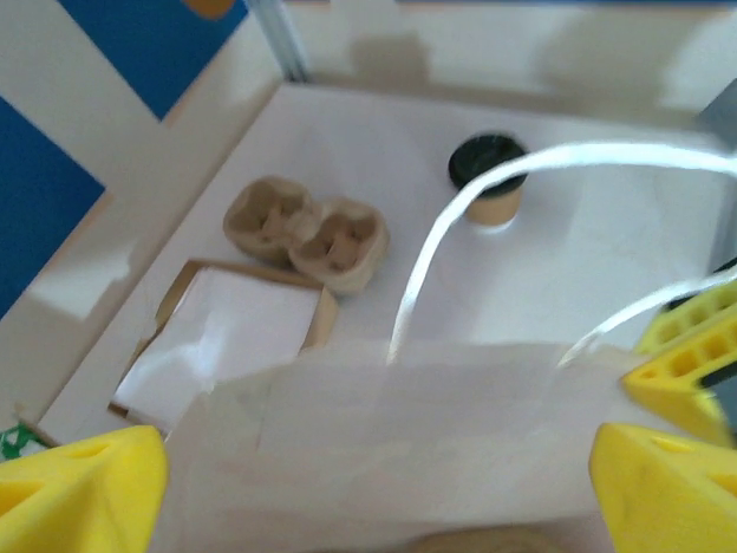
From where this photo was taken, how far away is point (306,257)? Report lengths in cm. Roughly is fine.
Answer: 56 centimetres
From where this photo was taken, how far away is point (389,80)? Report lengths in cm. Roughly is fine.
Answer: 81 centimetres
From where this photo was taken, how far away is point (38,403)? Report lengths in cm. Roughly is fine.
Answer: 62 centimetres
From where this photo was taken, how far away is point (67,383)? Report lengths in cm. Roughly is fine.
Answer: 64 centimetres
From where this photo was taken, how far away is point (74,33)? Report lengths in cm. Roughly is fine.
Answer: 54 centimetres
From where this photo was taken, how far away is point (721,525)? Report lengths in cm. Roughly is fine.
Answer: 6 centimetres
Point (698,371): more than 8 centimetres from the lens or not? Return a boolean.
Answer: True
